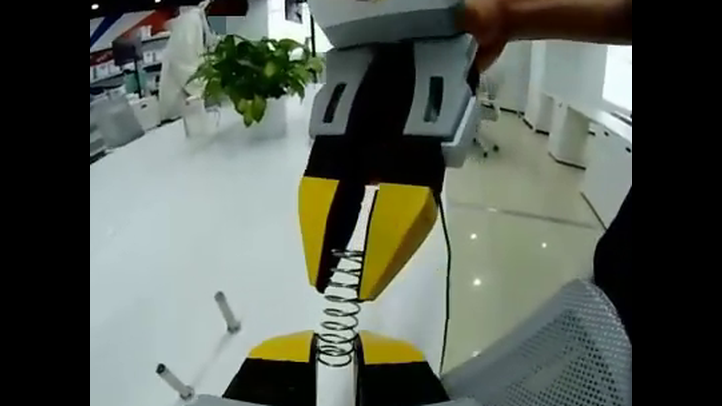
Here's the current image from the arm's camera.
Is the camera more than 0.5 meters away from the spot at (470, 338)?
Yes
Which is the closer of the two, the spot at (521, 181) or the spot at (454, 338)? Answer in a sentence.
From the camera's viewpoint, the closer of the spot at (521, 181) and the spot at (454, 338) is the spot at (454, 338).
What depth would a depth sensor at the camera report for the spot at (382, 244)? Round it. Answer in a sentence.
From the look of it, the spot at (382, 244) is 0.1 meters from the camera.
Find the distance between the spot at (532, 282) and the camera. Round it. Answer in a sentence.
The spot at (532, 282) lies at roughly 1.4 meters from the camera.
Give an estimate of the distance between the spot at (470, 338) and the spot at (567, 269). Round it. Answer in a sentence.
The Euclidean distance from the spot at (470, 338) to the spot at (567, 269) measures 0.9 meters.
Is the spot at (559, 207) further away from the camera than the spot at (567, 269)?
Yes
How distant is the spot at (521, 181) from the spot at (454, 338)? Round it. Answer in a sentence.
In the real scene, the spot at (454, 338) and the spot at (521, 181) are separated by 1.9 meters, point to point.
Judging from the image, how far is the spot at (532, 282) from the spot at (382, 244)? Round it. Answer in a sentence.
A string stretched from the spot at (532, 282) to the spot at (382, 244) would measure 1.7 meters.
